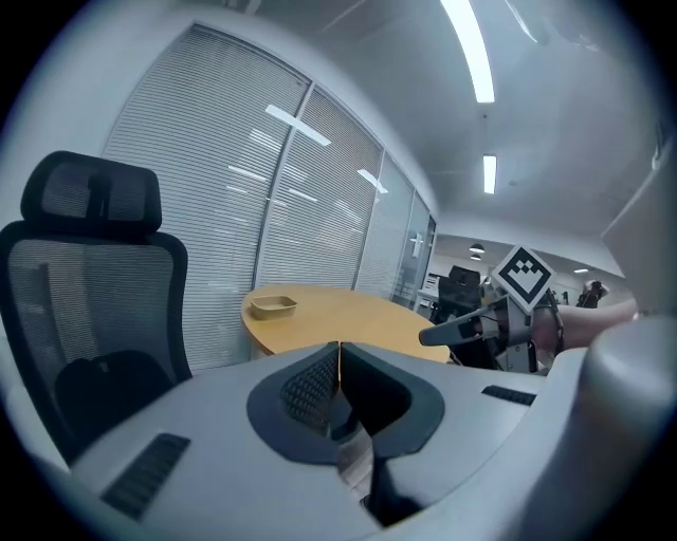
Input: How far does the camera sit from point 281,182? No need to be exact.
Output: About 4 feet.
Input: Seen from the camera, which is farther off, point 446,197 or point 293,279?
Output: Point 446,197.
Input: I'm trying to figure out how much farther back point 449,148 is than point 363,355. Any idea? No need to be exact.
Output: About 6 feet.
